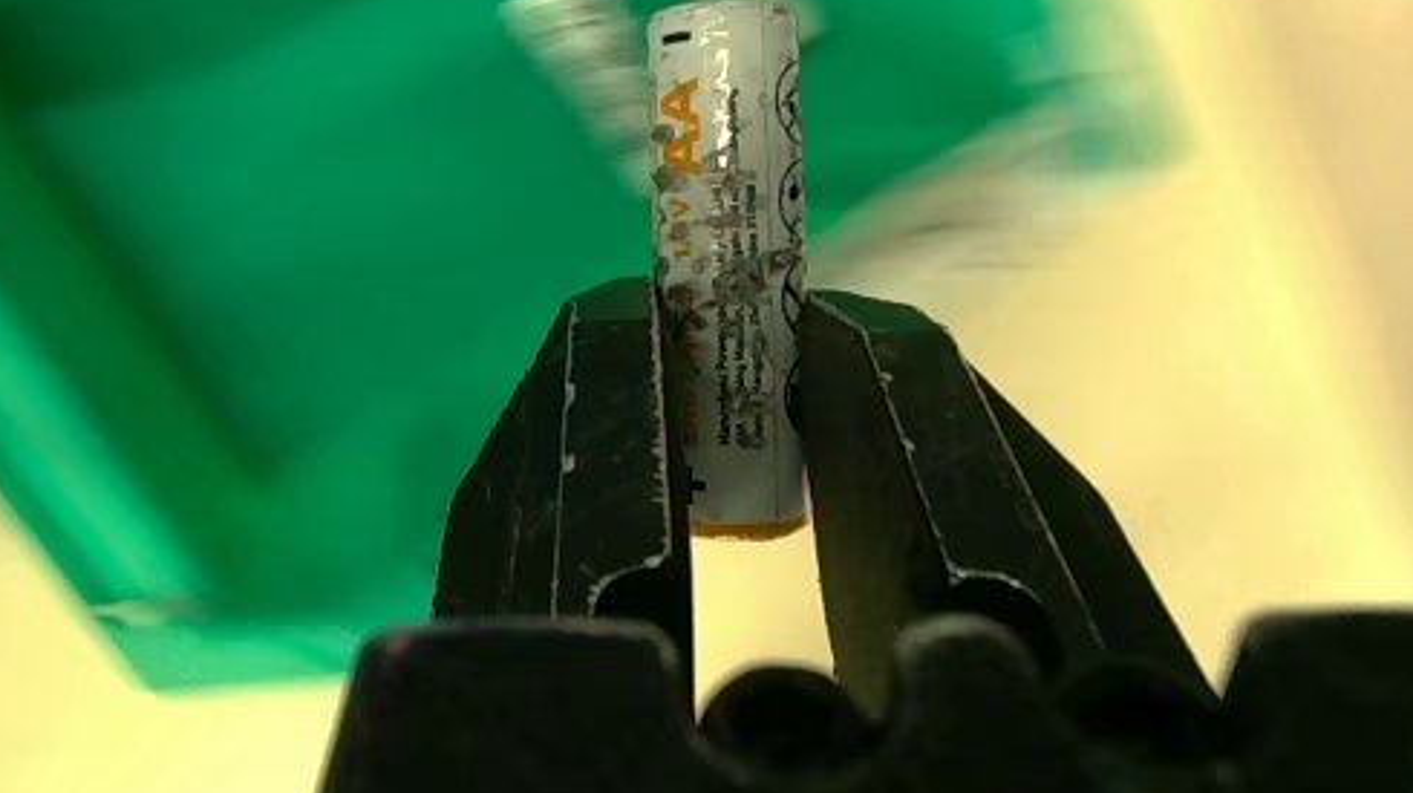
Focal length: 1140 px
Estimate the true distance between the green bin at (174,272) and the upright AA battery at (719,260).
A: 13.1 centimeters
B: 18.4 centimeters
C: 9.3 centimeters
A
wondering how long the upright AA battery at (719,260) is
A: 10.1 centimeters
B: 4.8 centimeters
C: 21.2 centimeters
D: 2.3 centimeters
B
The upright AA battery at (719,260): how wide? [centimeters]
1.3 centimeters.
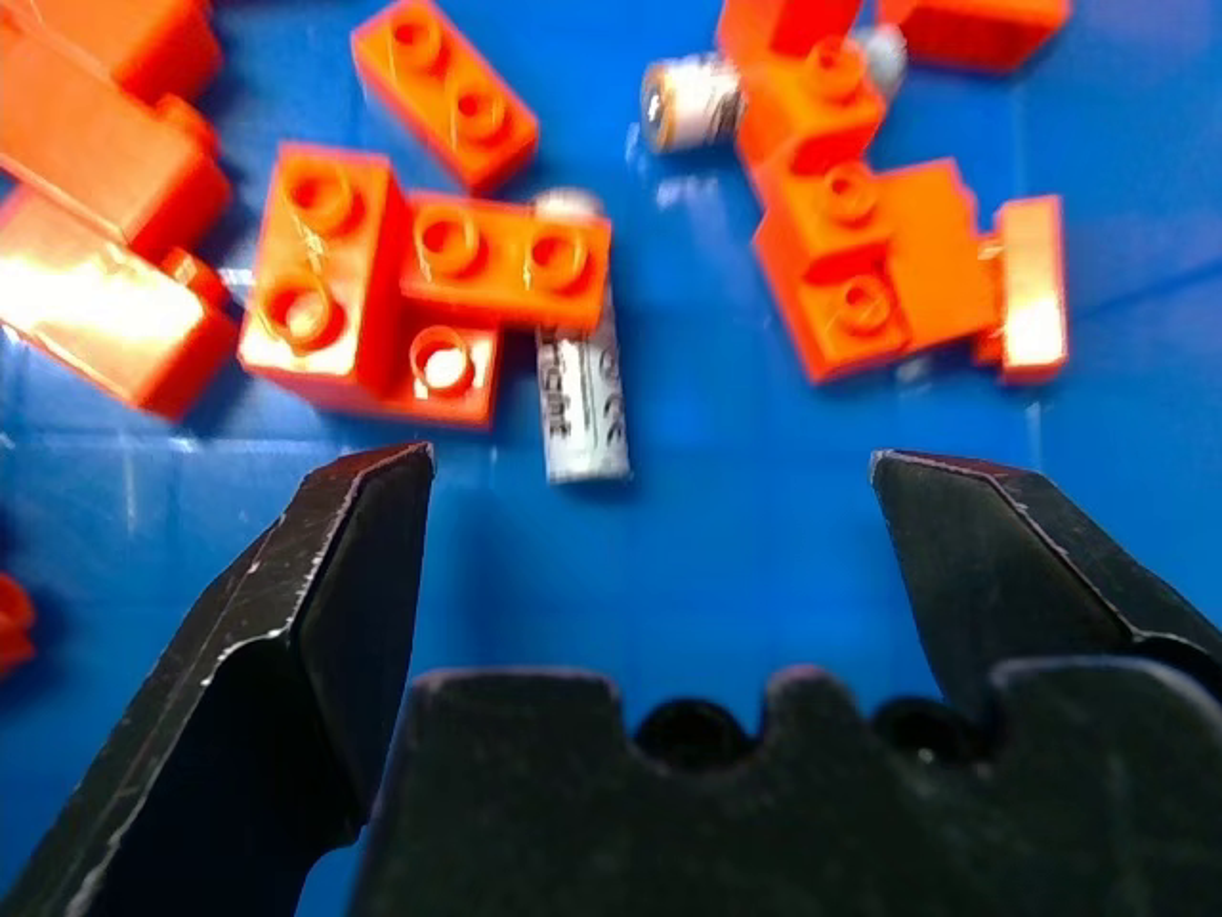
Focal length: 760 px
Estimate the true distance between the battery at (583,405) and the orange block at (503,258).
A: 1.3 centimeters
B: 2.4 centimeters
B
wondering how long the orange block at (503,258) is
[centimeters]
2.7 centimeters.
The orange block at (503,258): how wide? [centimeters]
1.7 centimeters.
